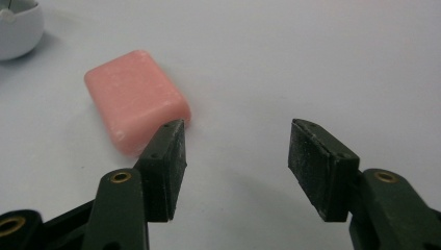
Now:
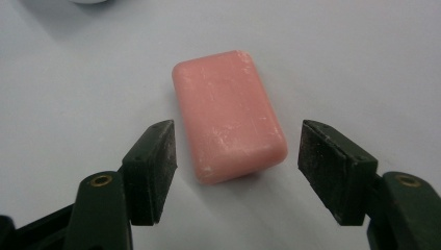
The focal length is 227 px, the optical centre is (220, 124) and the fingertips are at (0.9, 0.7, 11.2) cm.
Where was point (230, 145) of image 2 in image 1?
[135, 111]
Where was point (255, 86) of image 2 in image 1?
[151, 68]
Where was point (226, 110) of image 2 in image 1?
[129, 90]
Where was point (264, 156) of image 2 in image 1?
[166, 111]
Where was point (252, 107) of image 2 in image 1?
[150, 81]
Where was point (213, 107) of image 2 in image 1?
[118, 91]
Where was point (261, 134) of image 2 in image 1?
[159, 96]
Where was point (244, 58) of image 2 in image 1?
[141, 53]
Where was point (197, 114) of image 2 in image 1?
[105, 99]
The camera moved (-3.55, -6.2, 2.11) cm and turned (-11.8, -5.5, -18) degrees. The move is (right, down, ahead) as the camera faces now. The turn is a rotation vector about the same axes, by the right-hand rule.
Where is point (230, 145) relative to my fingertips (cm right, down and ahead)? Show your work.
Match in image 1: (135, 111)
Lens distortion: small
Without the rotation = (135, 111) rotated by (11.8, 5.5, 18) degrees = (171, 42)
Shift in y = 42 - 145 = -103 px
Pixels from centre = 42 - 124 = -82 px
Depth = (focal length * move down - pixels from centre * move ahead) / shift = (227 * (-6.2) - (-82) * 2.11) / (-103) = (-1407.4 - (-173.02)) / (-103) = -1234.38 / (-103) = 12.0 cm
Right of the camera = (x - centre x) * depth / focal length = (230 - 220) * 12.0 / 227 = 0.5 cm
Down from the camera = (y - centre y) * depth / focal length = (145 - 124) * 12.0 / 227 = 1.1 cm
Offset = (right, down, depth) - fingertips = (0.5, 1.1, 12.0) - (0.9, 0.7, 11.2) = (-0.4, 0.4, 0.8) cm
Between the fingers? maybe
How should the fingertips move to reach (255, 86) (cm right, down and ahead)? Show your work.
Match in image 1: (151, 68)
Lens distortion: small
Without the rotation = (151, 68) rotated by (11.8, 5.5, 18) degrees = (198, 0)
Shift in y = 0 - 86 = -86 px
Pixels from centre = 0 - 124 = -124 px
Depth = (focal length * move down - pixels from centre * move ahead) / shift = (227 * (-6.2) - (-124) * 2.11) / (-86) = (-1407.4 - (-261.64)) / (-86) = -1145.76 / (-86) = 13.3 cm
Right of the camera = (x - centre x) * depth / focal length = (255 - 220) * 13.3 / 227 = 2.1 cm
Down from the camera = (y - centre y) * depth / focal length = (86 - 124) * 13.3 / 227 = -2.2 cm
Offset = (right, down, depth) - fingertips = (2.1, -2.2, 13.3) - (0.9, 0.7, 11.2) = (1.2, -2.9, 2.1) cm
Between the fingers? no
